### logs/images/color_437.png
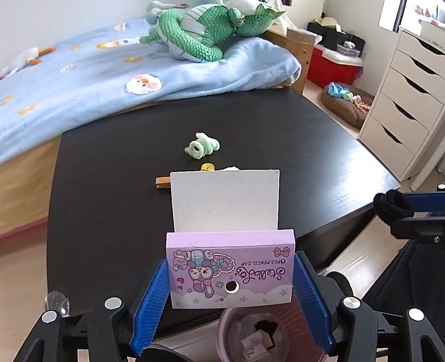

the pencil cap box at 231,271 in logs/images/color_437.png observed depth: 10.8 cm
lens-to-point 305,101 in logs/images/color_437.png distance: 54.5 cm
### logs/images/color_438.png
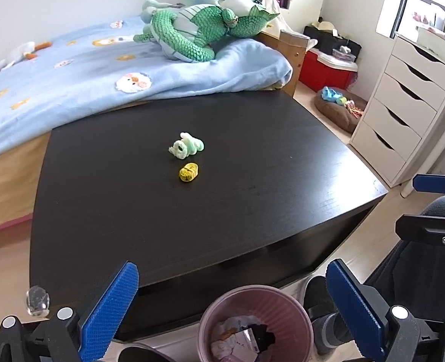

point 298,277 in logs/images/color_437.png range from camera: 10.0 cm
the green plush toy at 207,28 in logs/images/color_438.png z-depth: 54.7 cm
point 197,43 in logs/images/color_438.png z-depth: 56.9 cm
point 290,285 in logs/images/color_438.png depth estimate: 61.0 cm
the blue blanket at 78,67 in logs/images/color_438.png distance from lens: 62.8 cm
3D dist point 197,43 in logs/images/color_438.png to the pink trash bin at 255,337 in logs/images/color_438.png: 77.9 cm
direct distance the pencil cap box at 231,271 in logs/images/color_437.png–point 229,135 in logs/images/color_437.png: 33.6 cm
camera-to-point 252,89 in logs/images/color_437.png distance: 57.0 cm
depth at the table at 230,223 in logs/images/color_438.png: 29.2 cm
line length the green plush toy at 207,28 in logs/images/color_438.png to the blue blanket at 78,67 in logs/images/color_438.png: 46.1 cm
